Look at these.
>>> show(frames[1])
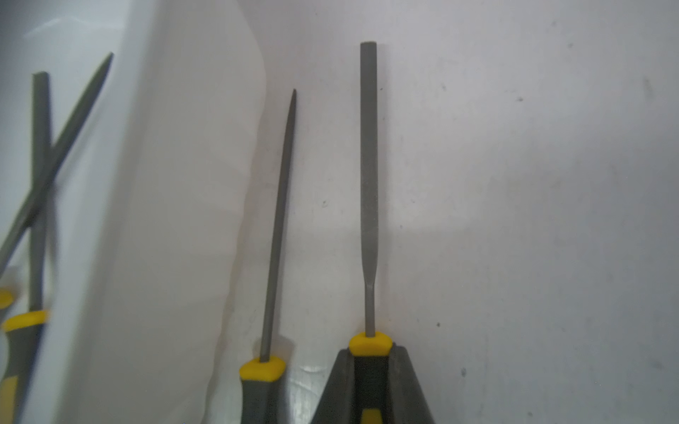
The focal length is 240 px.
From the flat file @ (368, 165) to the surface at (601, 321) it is 11.3 cm.
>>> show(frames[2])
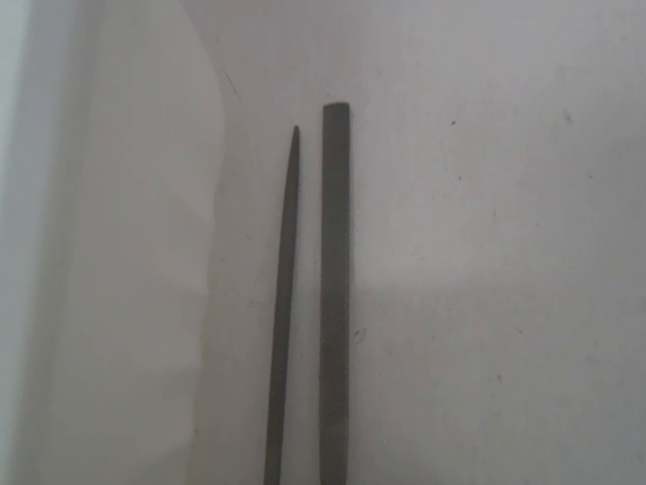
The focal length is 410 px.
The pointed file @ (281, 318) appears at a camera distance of 10.5 cm.
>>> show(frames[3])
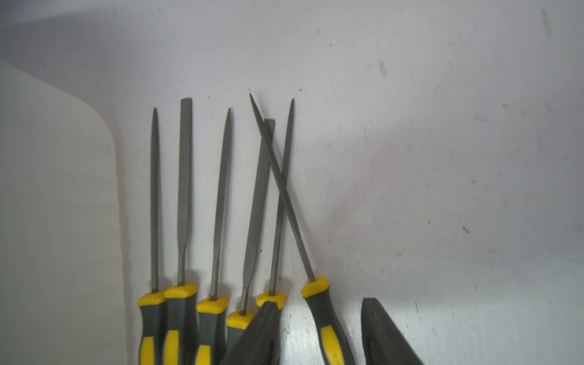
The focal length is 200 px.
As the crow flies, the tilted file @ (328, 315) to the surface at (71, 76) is 24.0 cm.
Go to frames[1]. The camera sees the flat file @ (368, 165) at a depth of 10.8 cm.
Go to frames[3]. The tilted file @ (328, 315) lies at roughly 12.0 cm from the camera.
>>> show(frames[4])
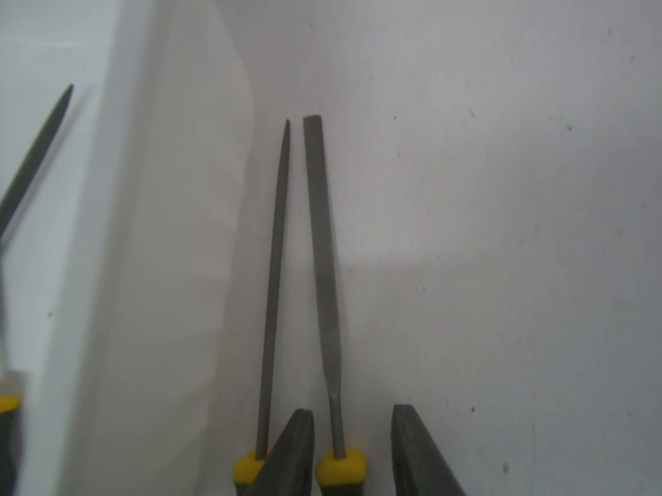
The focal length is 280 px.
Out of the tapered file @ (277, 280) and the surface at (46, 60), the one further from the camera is the surface at (46, 60).
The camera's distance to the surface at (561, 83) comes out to 10.7 cm.
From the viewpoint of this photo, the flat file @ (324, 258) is 10.6 cm away.
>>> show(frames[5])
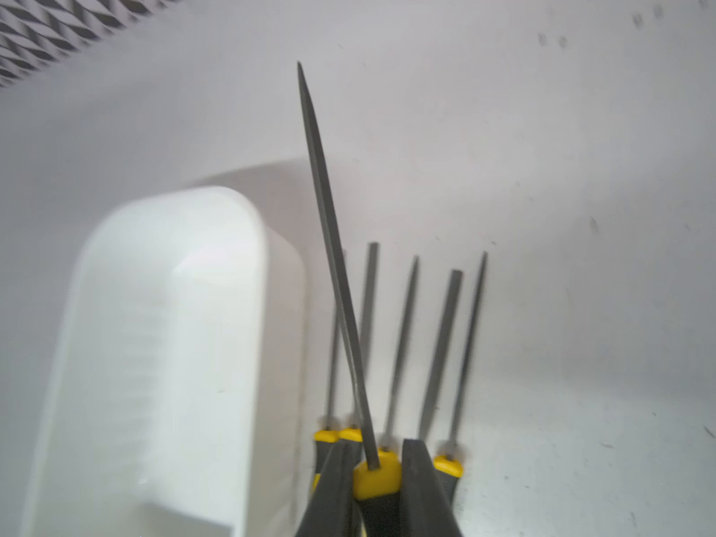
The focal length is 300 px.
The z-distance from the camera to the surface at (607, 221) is 17.1 cm.
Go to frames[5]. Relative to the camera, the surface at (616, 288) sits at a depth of 16.3 cm.
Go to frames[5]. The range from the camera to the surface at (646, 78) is 18.3 cm.
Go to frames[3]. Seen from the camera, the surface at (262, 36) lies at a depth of 14.0 cm.
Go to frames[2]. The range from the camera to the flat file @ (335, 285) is 10.5 cm.
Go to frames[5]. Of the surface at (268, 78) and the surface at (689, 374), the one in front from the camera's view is the surface at (689, 374).
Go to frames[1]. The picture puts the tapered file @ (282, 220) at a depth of 11.0 cm.
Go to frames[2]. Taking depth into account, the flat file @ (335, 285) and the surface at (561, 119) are 7.2 cm apart.
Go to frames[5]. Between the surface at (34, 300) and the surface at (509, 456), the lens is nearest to the surface at (509, 456).
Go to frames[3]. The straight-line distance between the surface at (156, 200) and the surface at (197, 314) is 7.6 cm.
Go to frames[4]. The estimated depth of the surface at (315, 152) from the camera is 11.1 cm.
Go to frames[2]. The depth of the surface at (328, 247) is 10.7 cm.
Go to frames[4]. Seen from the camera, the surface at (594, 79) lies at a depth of 10.7 cm.
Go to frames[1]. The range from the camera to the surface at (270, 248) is 10.9 cm.
